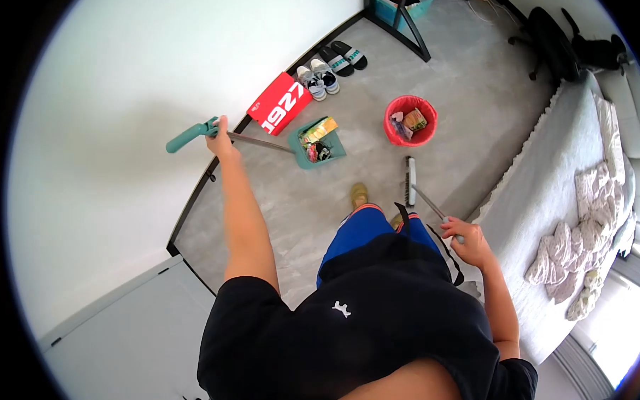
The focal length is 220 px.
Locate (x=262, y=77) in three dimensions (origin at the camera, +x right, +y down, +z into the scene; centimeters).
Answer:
(-38.0, -77.3, 118.1)

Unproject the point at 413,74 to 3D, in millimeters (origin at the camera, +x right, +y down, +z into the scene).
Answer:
(568, -795, 1097)

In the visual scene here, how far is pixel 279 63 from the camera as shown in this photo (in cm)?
115.9

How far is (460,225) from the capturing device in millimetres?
375

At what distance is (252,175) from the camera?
4.629 feet

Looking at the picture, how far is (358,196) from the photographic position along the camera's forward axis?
49.73 inches

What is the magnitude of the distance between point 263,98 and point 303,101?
0.822 feet

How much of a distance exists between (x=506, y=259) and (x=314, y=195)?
1141 millimetres

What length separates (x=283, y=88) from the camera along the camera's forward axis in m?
1.158

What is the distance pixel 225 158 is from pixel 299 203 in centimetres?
93.7

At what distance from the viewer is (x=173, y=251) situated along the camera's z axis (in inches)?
62.23

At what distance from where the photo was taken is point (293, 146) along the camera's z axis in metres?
1.177

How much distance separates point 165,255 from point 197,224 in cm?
53.5

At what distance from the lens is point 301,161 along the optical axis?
1259 millimetres

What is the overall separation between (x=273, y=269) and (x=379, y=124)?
1.107 meters

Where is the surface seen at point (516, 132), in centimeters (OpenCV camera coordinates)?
(138.9, -50.8, 100.5)

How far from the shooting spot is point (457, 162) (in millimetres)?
1152
